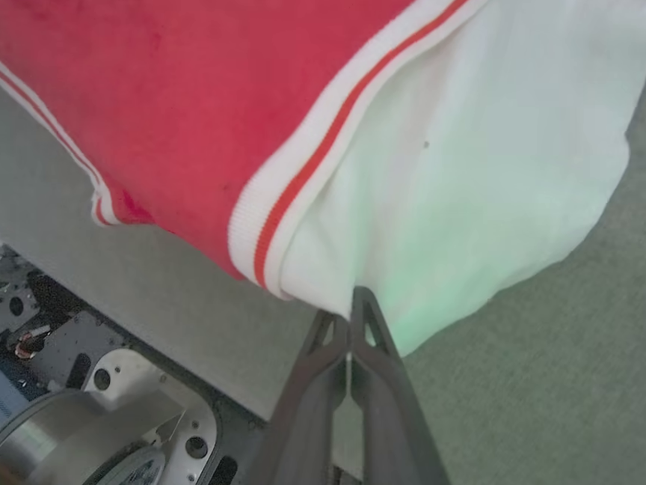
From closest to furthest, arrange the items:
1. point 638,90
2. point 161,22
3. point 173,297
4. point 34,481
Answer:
point 638,90 → point 161,22 → point 173,297 → point 34,481

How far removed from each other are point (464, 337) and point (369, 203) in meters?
0.071

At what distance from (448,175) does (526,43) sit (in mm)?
46

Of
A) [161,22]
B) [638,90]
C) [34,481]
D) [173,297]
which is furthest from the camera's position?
[34,481]

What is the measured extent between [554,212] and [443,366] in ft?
0.234

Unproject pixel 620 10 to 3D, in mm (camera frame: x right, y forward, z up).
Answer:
(87, 98, 68)

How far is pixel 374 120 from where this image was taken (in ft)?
0.344

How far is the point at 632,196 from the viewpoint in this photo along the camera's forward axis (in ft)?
0.398

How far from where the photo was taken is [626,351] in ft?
0.407

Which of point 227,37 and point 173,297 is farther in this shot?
point 173,297

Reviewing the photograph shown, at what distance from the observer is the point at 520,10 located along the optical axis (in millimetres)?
101

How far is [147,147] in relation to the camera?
0.439 ft

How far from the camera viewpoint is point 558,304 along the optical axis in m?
0.130

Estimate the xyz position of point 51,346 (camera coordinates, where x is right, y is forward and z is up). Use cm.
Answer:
(-29.2, 40.9, -11.3)

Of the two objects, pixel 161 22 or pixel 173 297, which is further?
pixel 173 297

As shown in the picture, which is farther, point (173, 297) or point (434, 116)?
point (173, 297)

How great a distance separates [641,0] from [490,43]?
0.048 metres

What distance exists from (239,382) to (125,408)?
0.213 m

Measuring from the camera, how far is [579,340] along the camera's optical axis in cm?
12.8

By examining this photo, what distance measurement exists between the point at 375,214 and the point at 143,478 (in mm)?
343

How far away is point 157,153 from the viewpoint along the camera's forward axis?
0.133 m

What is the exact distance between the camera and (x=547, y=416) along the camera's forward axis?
0.133 meters

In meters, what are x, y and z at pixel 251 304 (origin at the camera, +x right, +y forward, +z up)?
(-0.033, 0.176, -0.029)
